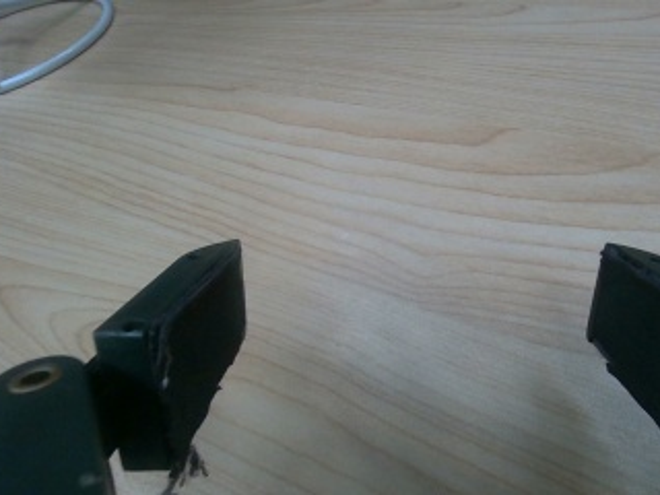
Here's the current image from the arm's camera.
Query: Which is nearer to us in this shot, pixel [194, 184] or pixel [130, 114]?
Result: pixel [194, 184]
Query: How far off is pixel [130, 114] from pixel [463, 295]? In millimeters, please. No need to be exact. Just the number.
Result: 191
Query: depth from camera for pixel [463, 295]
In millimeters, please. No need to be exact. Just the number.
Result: 129
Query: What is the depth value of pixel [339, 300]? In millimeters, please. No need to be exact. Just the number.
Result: 139
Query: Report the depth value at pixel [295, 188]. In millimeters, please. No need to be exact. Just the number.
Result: 174
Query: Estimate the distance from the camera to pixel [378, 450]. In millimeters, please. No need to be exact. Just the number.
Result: 109
